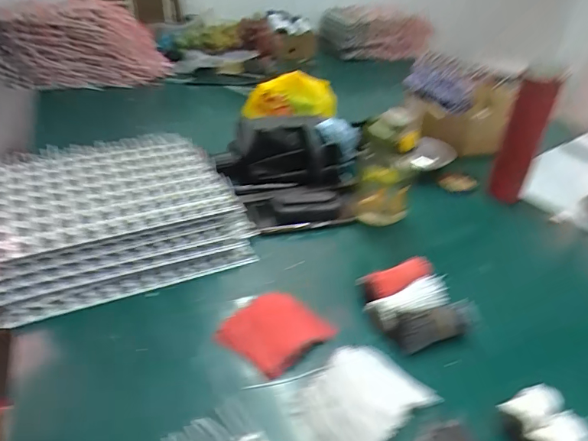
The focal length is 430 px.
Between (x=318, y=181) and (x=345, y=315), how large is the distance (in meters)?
0.292

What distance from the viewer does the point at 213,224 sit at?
59.0 cm

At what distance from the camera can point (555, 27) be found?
1517 mm

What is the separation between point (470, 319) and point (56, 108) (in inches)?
41.19

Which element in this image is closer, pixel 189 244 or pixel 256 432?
pixel 256 432

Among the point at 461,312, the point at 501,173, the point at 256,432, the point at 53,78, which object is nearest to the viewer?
the point at 256,432

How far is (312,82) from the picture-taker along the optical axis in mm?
873

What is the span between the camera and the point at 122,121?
110.2 centimetres

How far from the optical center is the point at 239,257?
598 mm

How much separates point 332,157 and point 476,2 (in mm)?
1059

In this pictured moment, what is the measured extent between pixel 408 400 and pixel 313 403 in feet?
0.305

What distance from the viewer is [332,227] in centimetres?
67.7

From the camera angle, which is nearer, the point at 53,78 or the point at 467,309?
the point at 467,309

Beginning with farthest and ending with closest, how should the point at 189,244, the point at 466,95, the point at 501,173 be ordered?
the point at 466,95
the point at 501,173
the point at 189,244

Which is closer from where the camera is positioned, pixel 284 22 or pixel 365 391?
pixel 365 391

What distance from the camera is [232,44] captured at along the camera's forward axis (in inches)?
44.84

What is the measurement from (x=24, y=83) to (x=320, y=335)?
3.229ft

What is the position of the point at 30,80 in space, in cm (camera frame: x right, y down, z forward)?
(-62.8, -33.5, 104.1)

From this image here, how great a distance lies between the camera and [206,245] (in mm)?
581

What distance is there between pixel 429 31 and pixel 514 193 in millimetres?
833

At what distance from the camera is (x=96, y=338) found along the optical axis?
0.483 metres

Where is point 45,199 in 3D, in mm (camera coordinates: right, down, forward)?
(-327, -27, 575)

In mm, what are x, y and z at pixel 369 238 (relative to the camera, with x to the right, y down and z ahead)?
(116, 27, 662)
